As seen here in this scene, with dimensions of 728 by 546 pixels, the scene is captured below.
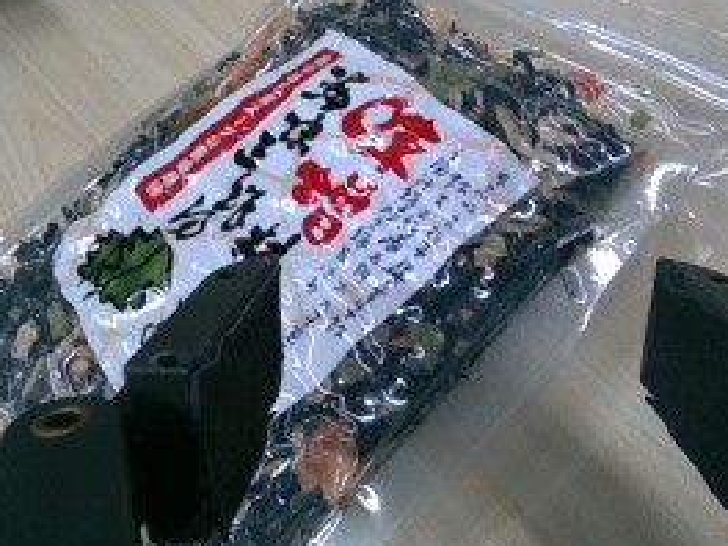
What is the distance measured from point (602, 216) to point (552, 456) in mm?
62

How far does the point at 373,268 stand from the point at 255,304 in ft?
0.23

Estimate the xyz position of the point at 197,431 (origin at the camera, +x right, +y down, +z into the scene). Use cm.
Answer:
(-1.8, 1.8, 6.9)

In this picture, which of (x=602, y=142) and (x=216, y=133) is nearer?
(x=602, y=142)

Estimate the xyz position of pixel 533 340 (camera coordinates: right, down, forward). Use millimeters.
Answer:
(43, 17, 148)

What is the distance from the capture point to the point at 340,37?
0.658 feet

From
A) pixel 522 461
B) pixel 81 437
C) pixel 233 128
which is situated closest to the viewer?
pixel 81 437

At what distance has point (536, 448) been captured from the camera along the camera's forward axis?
13.8cm

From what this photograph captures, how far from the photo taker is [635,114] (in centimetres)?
16.7

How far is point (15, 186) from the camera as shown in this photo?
9.58 inches

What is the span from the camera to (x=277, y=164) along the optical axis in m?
0.18

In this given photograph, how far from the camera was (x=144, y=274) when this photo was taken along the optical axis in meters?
0.18

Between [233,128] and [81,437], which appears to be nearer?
[81,437]

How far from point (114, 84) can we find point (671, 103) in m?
0.21

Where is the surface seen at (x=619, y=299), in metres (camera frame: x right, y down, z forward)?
(0.064, 0.007, 0.145)

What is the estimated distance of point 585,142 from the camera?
15.4cm

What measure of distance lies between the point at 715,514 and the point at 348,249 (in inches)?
4.02

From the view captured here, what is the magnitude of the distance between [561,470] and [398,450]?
0.04 m

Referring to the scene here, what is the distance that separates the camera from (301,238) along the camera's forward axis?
0.16 m

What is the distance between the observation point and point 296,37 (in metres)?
0.21

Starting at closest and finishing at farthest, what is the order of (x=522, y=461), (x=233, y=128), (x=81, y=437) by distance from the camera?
(x=81, y=437) → (x=522, y=461) → (x=233, y=128)

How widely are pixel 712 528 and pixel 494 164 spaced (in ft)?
0.32

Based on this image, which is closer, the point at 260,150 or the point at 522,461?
the point at 522,461
